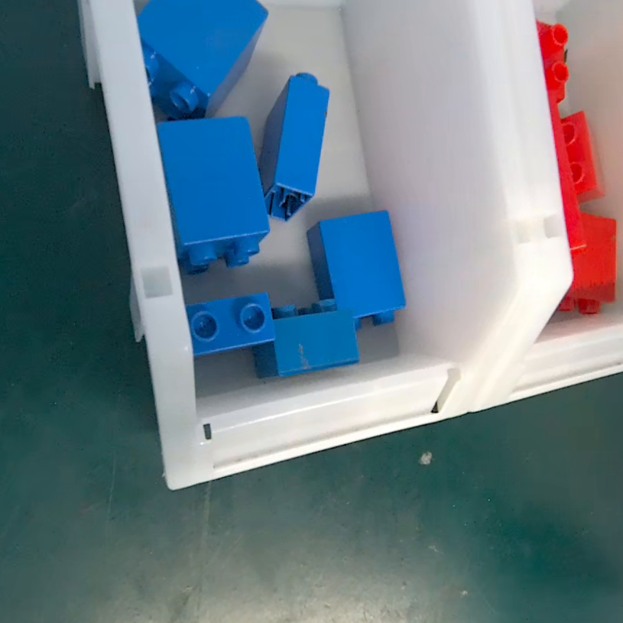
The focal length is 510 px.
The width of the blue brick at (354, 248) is 0.035 metres.
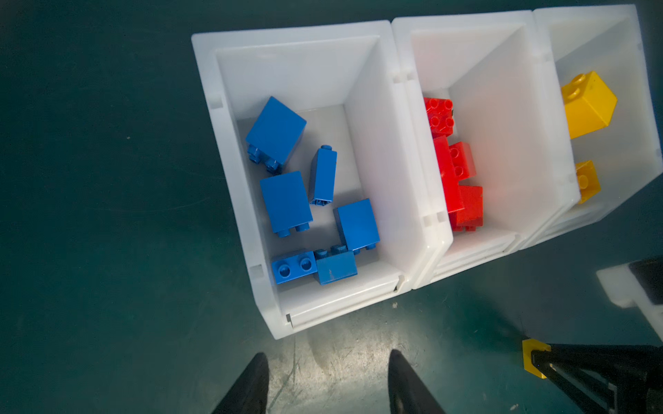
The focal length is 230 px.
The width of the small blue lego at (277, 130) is 0.033 metres.
